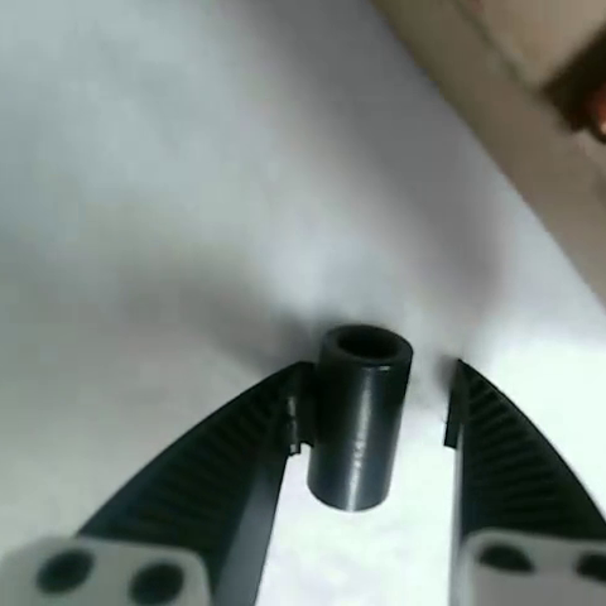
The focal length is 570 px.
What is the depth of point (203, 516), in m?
0.090
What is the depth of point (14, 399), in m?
0.137
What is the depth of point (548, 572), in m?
0.076
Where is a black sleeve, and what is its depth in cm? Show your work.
Position in the image: (360, 436)
Edge pixels: (337, 508), (370, 325)
Size in the image = √((370 − 337)² + (508 − 325)²) = 186 px
True size ≈ 4.3 cm
Depth = focal length × true size ÷ size in the image = 570 × 4.3 ÷ 186 = 13.2 cm
